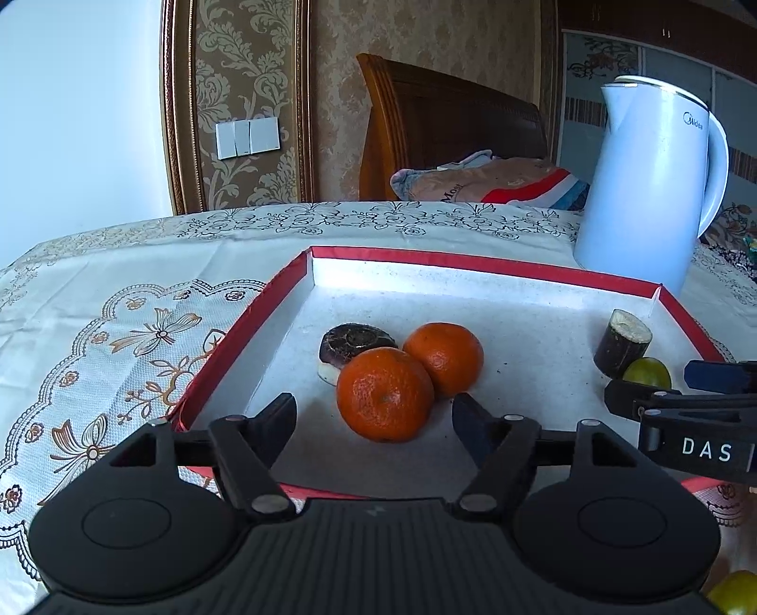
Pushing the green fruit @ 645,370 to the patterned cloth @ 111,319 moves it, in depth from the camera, farther
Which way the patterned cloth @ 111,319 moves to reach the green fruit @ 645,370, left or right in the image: right.
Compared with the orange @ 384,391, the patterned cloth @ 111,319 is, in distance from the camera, farther.
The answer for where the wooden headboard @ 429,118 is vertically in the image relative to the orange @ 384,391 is up.
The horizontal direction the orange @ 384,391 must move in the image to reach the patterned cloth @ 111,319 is left.
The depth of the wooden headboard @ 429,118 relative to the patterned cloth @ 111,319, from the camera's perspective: farther.
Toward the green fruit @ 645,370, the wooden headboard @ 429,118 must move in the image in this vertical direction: down.
